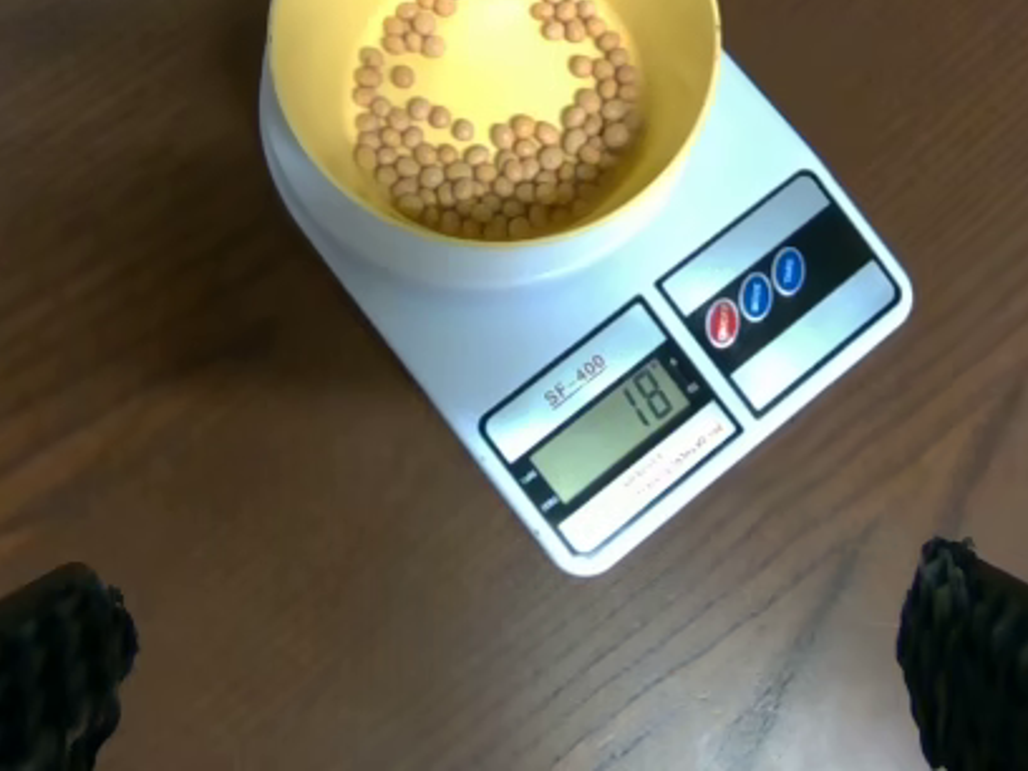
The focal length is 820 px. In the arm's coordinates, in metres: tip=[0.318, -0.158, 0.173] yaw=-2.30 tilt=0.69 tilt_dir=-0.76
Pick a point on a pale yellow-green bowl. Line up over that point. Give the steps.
Pale yellow-green bowl: at (495, 51)
Where the gripper would land: (496, 547)
Offset right in the picture: about -0.003 m
Offset up in the picture: about 0.154 m
Picture right, in the arm's axes = (cos(yaw), sin(yaw)) = (cos(-2.30), sin(-2.30)) = (-0.666, -0.746)
Picture up, in the arm's axes = (-sin(yaw), cos(yaw)) = (0.746, -0.666)
Move = offset right * picture right + offset up * picture up = -0.003 * (-0.666, -0.746) + 0.154 * (0.746, -0.666) = (0.117, -0.100) m
Target = tip + move = (0.318, -0.158) + (0.117, -0.100) = (0.435, -0.258) m
Length of the move = sqrt(0.117^2 + (-0.100)^2) = 0.154 m
Lined up to begin with (within 0.02 m)? 0.154 >= 0.02, so no
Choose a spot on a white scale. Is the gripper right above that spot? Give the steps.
White scale: at (810, 343)
Where the gripper would land: (496, 547)
Offset right in the picture: about 0.103 m
Offset up in the picture: about 0.066 m
Picture right, in the arm's axes = (cos(yaw), sin(yaw)) = (cos(-2.30), sin(-2.30)) = (-0.666, -0.746)
Picture up, in the arm's axes = (-sin(yaw), cos(yaw)) = (0.746, -0.666)
Move = offset right * picture right + offset up * picture up = 0.103 * (-0.666, -0.746) + 0.066 * (0.746, -0.666) = (-0.019, -0.121) m
Target = tip + move = (0.318, -0.158) + (-0.019, -0.121) = (0.299, -0.279) m
Length of the move = sqrt((-0.019)^2 + (-0.121)^2) = 0.122 m
Lined up (within 0.02 m)? 0.122 >= 0.02, so no
